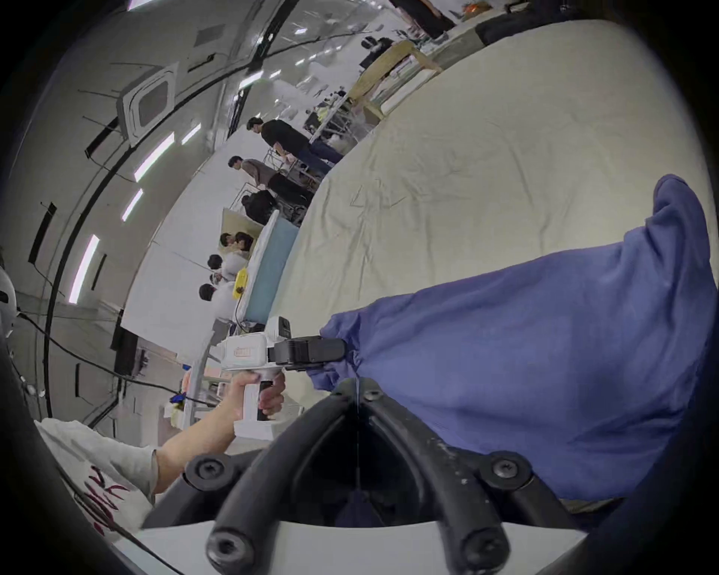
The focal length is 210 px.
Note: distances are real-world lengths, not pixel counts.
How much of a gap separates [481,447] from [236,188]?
6127 mm

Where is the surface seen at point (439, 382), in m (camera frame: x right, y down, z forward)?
(0.084, 0.101, 0.202)

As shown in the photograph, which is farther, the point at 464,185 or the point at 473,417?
the point at 464,185

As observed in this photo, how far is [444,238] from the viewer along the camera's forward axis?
0.919 feet

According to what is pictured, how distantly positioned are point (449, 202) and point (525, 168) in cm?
13.0

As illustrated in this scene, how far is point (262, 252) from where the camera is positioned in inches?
36.80

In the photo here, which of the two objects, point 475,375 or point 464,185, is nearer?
point 475,375

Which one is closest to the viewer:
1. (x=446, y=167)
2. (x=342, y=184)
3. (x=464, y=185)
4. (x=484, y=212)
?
(x=484, y=212)

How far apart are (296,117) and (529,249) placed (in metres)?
8.113

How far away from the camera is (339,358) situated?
296 millimetres

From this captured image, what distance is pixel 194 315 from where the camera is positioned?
3762mm

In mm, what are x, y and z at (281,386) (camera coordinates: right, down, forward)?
(-131, 165, 317)

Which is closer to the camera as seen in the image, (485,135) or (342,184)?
(485,135)

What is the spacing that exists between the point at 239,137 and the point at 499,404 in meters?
7.683

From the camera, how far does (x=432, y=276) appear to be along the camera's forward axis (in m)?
0.275

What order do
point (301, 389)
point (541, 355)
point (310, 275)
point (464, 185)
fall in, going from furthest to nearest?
point (310, 275)
point (301, 389)
point (464, 185)
point (541, 355)

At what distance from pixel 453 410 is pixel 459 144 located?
430 mm

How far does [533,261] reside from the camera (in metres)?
0.165

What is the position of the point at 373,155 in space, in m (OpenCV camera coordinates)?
(0.049, -0.477, 0.666)

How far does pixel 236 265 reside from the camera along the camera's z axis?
2.704 m

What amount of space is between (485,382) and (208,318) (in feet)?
16.775

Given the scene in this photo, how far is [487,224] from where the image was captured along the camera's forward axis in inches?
8.97

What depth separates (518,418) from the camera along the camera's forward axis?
124 mm
